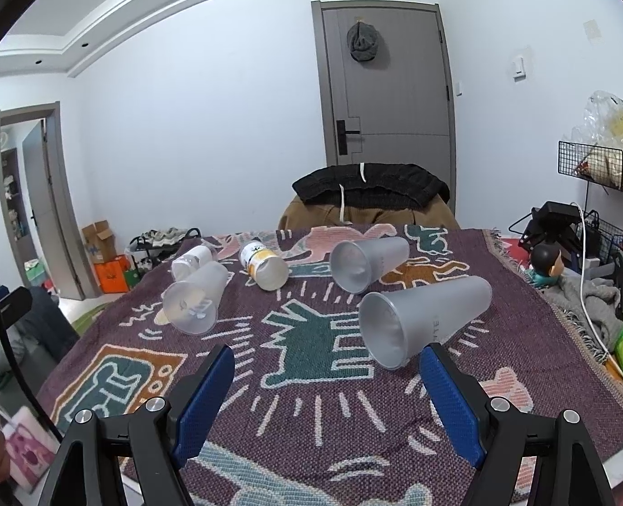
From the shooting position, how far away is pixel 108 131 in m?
1.777

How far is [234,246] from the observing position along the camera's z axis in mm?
668

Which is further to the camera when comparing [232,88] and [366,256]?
[232,88]

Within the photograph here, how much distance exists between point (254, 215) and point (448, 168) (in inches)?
54.86

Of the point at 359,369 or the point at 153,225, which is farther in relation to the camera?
the point at 153,225

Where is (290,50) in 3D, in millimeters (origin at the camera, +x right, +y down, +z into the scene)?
(-158, -1343, 1492)

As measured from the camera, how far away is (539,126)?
691 mm

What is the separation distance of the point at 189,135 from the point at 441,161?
1.770 m

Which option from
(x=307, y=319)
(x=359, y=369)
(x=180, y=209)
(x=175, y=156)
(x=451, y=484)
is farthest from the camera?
(x=180, y=209)

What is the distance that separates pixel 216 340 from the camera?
0.360 m

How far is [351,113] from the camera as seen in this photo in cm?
161.6

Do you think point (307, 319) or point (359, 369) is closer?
point (359, 369)

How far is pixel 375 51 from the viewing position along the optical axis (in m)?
1.362

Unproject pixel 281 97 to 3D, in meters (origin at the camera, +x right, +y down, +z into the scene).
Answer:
(-0.209, -1.029, 1.629)

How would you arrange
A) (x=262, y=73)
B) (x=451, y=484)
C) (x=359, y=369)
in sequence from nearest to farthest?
(x=451, y=484), (x=359, y=369), (x=262, y=73)

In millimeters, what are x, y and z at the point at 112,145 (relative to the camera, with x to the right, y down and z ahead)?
(-1721, -956, 1826)

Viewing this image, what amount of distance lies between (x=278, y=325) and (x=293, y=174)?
1574 millimetres

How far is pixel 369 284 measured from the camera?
16.26 inches

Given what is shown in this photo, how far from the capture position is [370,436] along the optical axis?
0.666 feet

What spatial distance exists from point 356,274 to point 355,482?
309mm

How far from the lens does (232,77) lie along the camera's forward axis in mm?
1594

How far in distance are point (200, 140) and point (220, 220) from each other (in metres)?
0.614

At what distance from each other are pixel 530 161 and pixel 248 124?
164.8 centimetres
